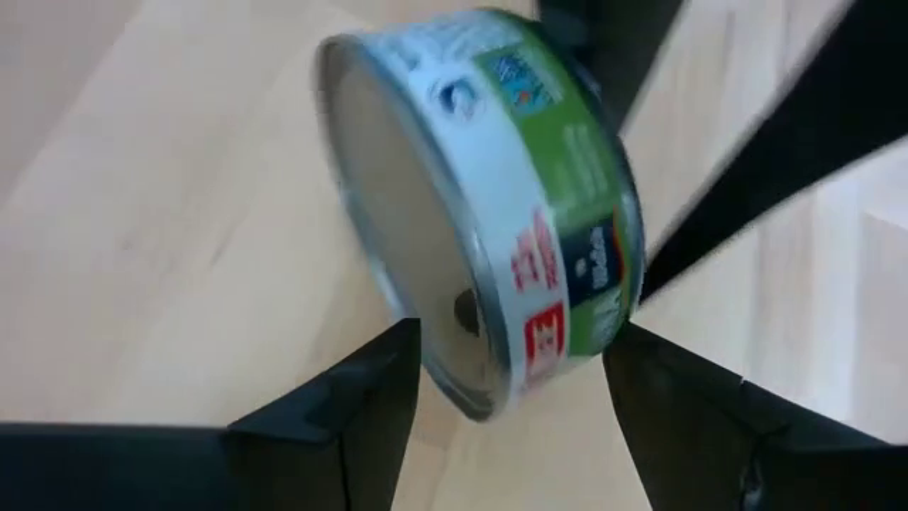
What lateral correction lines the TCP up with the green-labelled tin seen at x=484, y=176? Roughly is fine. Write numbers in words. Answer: Six millimetres left
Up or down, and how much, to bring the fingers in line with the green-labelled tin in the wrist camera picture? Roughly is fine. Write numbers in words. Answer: Forty-four millimetres up
